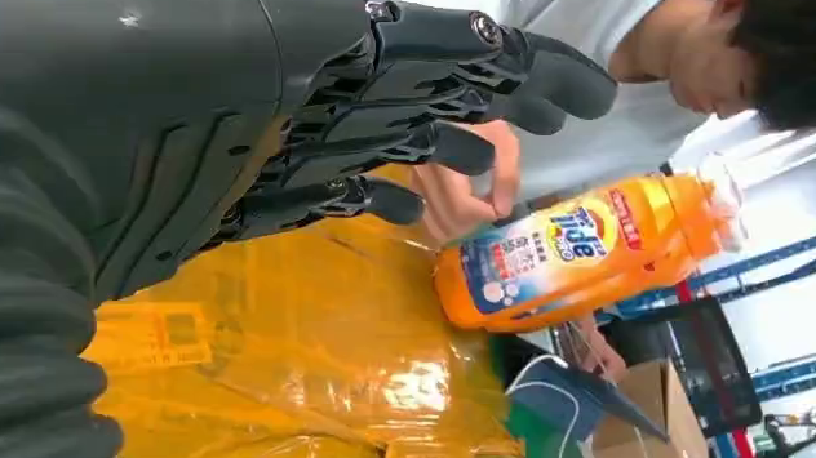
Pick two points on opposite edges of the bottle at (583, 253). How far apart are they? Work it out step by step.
Actual span ≈ 26.3 cm
Edge pixels: (441, 303), (739, 200)
Apparent span = √((739 − 441)² + (303 − 200)²) = 315 px
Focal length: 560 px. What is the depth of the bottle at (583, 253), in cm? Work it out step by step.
Depth = focal length × actual span ÷ apparent span = 560 × 26.3 ÷ 315 = 46.8 cm
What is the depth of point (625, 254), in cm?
46.9
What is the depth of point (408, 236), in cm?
48.5
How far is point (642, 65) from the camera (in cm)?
65.4
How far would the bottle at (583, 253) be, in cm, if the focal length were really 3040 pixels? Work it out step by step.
Depth = focal length × actual span ÷ apparent span = 3040 × 26.3 ÷ 315 = 253.8 cm
